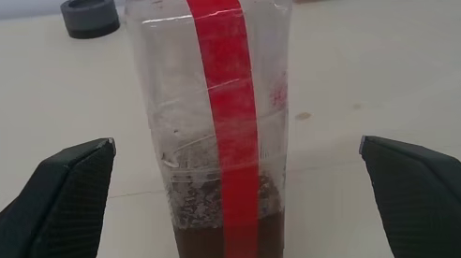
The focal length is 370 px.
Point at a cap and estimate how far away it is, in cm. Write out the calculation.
Pixel: (91, 16)
Opposite edges: (66, 23), (115, 9)
Span in the image = sqrt((115 - 66)^2 + (23 - 9)^2) = 51 px
Physical span ≈ 6.0 cm
Distance from the camera = focal length * physical span / span in the image = 370 * 6.0 / 51 = 43.5 cm
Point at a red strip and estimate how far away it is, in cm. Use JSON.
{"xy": [214, 4], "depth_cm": 9.6}
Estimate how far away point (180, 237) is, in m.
0.14
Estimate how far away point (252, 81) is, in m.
0.11
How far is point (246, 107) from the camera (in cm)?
11.1
